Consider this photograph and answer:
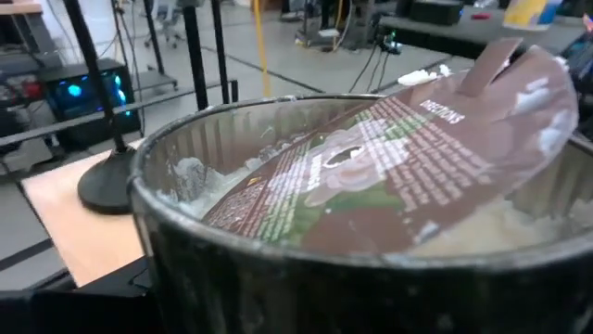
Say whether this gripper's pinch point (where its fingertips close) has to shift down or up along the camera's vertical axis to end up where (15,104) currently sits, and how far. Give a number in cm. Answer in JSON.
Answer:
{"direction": "up", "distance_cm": 38.3}

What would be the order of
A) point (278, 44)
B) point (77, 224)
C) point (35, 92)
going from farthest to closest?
point (278, 44) → point (35, 92) → point (77, 224)

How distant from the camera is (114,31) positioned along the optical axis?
243.3 centimetres

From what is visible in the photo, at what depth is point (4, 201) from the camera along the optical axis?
1551 millimetres

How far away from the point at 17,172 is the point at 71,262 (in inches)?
83.64

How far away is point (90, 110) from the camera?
1.885 meters

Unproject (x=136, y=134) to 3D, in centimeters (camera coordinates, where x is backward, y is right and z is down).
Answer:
(-215.1, -117.1, -25.4)

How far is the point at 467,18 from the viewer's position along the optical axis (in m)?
0.978

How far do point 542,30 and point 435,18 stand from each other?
283 mm

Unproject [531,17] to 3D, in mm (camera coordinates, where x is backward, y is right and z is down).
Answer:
(-772, 604, -398)

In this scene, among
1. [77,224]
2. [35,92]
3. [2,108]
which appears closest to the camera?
[77,224]

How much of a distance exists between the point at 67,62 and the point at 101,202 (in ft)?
7.490

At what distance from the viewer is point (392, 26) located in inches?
35.92

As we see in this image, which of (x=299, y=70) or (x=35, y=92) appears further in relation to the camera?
(x=299, y=70)

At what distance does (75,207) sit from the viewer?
20.6 cm

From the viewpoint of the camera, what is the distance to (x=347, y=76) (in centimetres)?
311.1

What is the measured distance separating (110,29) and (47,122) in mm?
1083

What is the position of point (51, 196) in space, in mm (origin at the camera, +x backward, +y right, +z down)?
(-214, -178, 19)

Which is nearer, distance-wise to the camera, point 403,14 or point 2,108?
point 403,14

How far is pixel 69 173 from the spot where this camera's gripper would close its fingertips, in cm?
23.1

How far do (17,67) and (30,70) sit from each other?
76 mm

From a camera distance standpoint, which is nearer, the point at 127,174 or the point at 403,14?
the point at 127,174

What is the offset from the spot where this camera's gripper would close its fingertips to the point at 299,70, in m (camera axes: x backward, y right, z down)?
(-3.102, -0.002, -1.080)

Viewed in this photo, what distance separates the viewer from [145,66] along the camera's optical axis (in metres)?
2.737

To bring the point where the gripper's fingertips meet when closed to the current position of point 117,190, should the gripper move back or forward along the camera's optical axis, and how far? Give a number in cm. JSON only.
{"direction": "forward", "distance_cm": 9.3}

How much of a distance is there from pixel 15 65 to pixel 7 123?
387mm

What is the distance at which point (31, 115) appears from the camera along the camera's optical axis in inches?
67.04
